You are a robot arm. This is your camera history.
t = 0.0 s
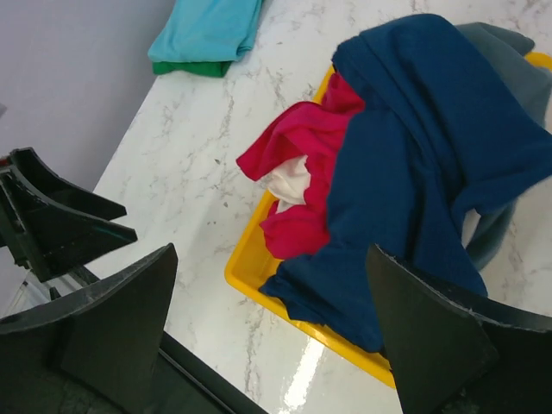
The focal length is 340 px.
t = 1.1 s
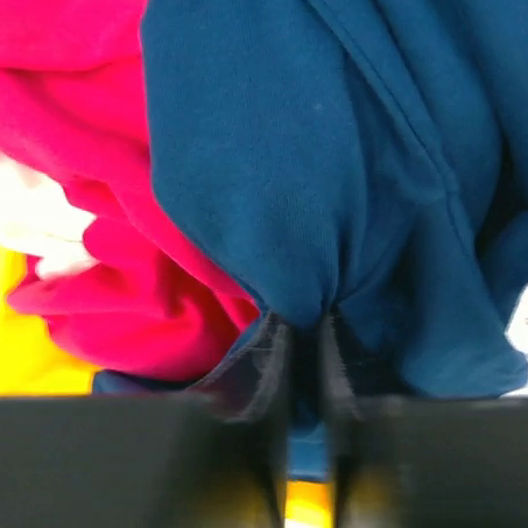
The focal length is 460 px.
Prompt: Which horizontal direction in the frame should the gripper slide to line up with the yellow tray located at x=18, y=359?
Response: Left.

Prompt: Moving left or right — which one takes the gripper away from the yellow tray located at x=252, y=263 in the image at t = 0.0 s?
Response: Right.

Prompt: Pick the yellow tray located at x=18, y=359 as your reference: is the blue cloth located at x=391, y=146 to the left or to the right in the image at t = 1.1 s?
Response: Right.

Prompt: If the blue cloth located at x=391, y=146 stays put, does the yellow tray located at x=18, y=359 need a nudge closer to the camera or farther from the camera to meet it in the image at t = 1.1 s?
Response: Closer.

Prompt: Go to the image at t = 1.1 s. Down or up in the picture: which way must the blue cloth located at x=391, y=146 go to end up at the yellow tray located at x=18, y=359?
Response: Down.

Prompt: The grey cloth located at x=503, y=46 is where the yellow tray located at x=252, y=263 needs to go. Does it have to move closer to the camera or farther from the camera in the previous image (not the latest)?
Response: Closer.

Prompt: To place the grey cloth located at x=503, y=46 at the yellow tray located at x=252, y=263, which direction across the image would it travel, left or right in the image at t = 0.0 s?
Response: Left.

